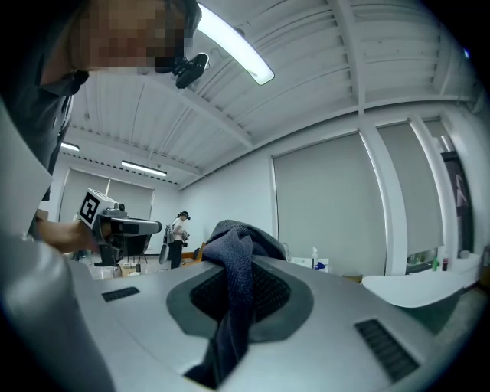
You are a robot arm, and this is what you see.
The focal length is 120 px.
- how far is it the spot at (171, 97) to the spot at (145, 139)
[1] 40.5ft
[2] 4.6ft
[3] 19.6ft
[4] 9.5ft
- 2
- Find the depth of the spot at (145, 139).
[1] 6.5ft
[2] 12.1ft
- 1
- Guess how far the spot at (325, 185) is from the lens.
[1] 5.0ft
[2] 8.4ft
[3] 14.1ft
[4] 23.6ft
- 1
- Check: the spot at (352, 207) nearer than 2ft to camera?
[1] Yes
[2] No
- 2
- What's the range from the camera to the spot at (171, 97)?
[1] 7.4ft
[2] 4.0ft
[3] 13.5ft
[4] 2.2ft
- 2
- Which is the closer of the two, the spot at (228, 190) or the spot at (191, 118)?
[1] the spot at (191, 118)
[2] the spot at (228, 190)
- 1
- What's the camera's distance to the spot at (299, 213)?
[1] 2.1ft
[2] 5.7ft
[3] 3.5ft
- 2
